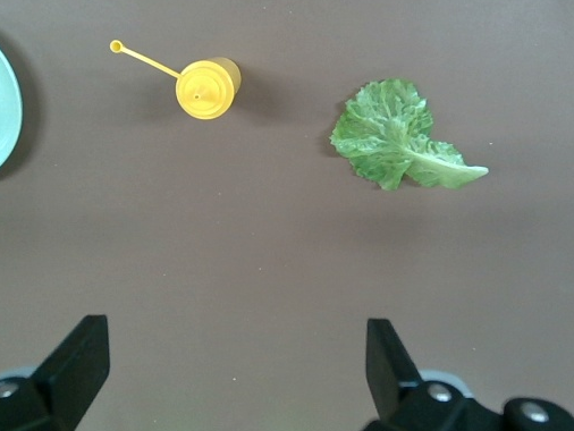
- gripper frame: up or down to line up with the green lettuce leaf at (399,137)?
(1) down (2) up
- (2) up
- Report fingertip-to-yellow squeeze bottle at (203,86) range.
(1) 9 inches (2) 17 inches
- (1) 9 inches
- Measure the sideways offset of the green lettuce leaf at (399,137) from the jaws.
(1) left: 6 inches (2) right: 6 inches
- (2) right: 6 inches
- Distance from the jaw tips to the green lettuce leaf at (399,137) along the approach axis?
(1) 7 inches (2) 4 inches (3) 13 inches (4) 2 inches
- (3) 13 inches
